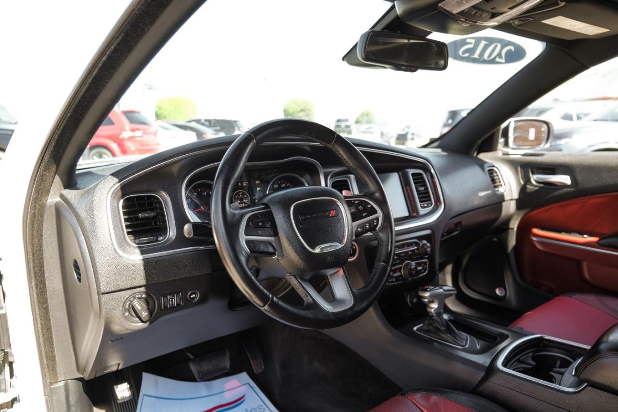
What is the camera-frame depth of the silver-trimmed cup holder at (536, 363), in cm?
170.9
